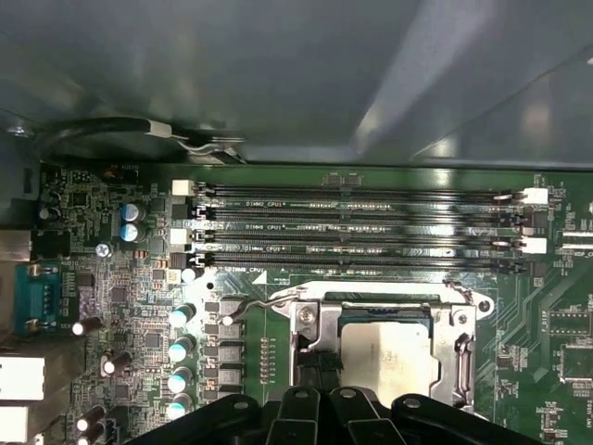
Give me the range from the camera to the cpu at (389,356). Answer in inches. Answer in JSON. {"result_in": 6.4}
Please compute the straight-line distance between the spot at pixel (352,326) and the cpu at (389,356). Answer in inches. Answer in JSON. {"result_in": 0.8}
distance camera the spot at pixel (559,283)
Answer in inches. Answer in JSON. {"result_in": 6.7}
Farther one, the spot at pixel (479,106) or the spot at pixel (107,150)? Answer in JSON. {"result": "spot at pixel (107,150)"}
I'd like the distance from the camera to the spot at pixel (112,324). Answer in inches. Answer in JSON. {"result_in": 6.7}
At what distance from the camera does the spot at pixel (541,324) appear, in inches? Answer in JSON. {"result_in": 6.7}
